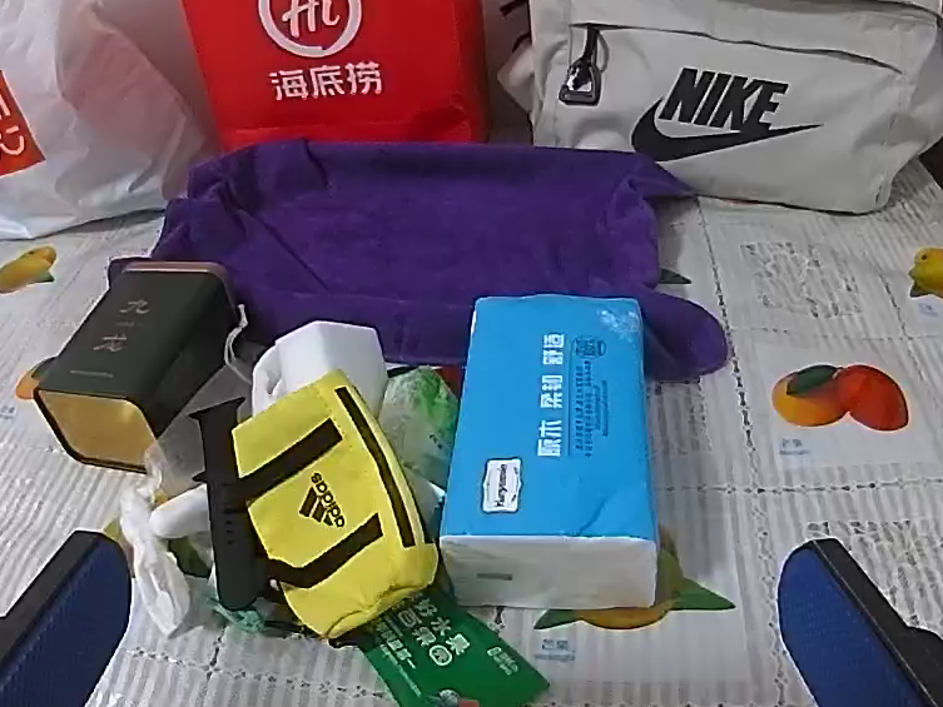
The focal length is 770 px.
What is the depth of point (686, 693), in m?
0.280
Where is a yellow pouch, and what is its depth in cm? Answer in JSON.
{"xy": [336, 517], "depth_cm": 31.8}
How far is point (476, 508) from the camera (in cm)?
30.4
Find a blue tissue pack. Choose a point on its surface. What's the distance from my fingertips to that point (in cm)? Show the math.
Where the fingertips would meet: pixel (459, 532), depth ≈ 12.9 cm
Blue tissue pack: pixel (551, 466), depth ≈ 31.3 cm
Ahead = object depth - fingertip depth = 31.3 - 12.9 = 18.4 cm
Right of the fingertips ≈ 3.9 cm
Down from the fingertips ≈ 2.4 cm
Distance = √(ahead² + right² + down²) = √(18.4² + 3.9² + 2.4²) = 19.0 cm
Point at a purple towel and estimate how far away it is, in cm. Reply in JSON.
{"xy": [385, 234], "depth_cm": 56.9}
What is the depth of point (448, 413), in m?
0.373
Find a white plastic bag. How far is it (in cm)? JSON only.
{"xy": [58, 127], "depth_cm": 54.6}
